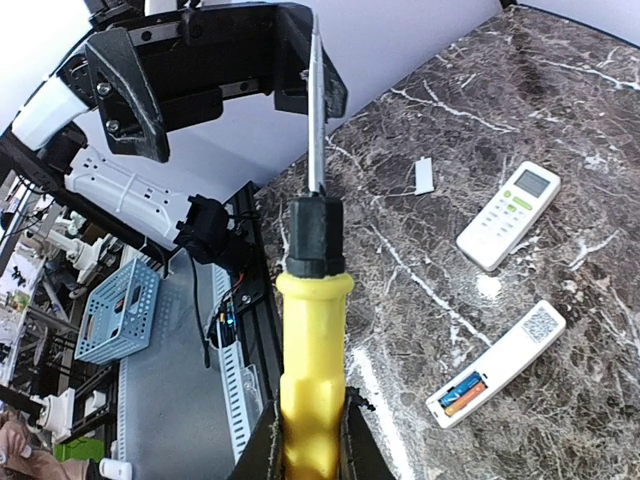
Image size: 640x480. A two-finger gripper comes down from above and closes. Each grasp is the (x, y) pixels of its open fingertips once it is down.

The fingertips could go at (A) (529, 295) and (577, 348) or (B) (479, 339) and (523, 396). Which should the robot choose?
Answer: B

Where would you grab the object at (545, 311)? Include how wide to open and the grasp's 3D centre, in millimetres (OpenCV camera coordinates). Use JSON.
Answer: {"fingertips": [[481, 346], [517, 391]], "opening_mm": 58, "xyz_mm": [176, 119, 272]}

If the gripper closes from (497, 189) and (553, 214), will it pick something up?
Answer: Yes

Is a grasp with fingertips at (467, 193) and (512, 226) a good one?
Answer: No

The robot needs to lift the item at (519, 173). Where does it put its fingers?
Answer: [[487, 200], [537, 234]]

